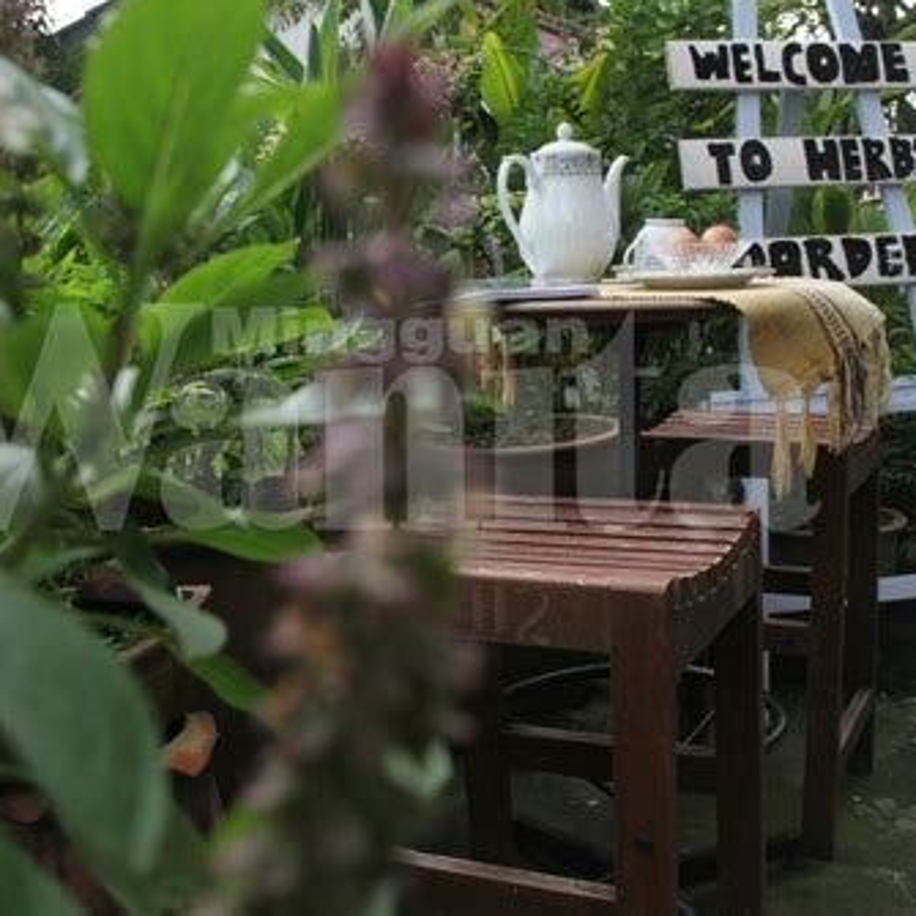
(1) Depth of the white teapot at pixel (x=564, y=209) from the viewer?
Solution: 304.5 cm
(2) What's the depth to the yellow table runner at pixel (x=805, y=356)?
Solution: 270.6 cm
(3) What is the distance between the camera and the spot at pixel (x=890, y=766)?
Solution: 331.5 cm
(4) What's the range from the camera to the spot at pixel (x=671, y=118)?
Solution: 438.4 cm
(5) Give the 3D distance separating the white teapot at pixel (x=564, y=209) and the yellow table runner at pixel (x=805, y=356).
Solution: 50.9 cm
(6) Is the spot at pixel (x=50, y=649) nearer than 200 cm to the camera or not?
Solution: yep
